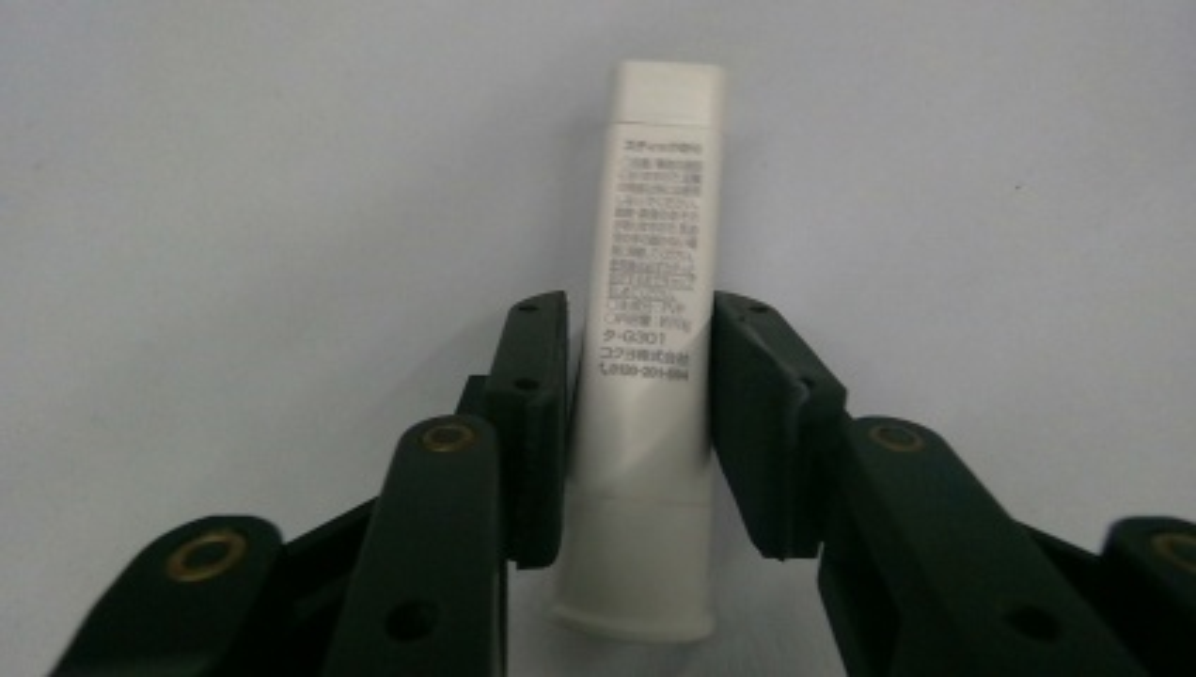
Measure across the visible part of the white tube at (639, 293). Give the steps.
Actual size ≈ 8.7 cm
Edges: (634, 635), (644, 63)
Size in pixels = √((644 - 634)² + (635 - 63)²) = 572 px
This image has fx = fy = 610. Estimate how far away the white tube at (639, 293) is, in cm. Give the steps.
Distance = focal length · actual size / size in pixels = 610 · 8.7 / 572 = 9.3 cm
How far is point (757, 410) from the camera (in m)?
0.079
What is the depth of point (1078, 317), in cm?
11.0
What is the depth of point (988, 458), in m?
0.107
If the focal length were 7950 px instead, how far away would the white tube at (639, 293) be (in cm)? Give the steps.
Distance = focal length · actual size / size in pixels = 7950 · 8.7 / 572 = 120.9 cm
